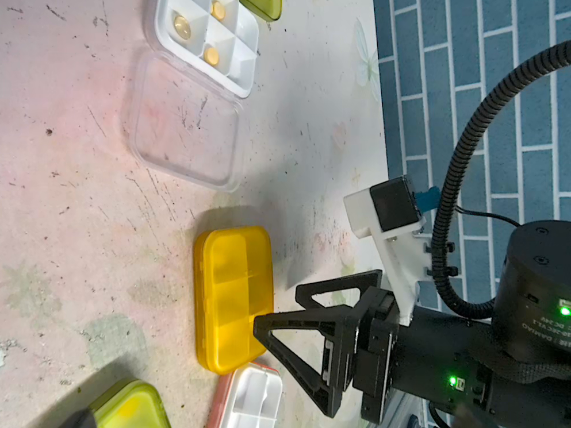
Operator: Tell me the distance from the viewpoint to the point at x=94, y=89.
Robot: roughly 21 cm
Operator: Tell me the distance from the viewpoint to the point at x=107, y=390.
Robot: roughly 22 cm
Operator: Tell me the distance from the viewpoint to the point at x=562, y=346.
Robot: roughly 19 cm
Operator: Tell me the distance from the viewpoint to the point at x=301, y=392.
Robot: roughly 40 cm
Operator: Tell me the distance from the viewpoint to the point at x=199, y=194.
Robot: roughly 28 cm
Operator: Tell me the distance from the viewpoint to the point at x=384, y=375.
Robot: roughly 24 cm
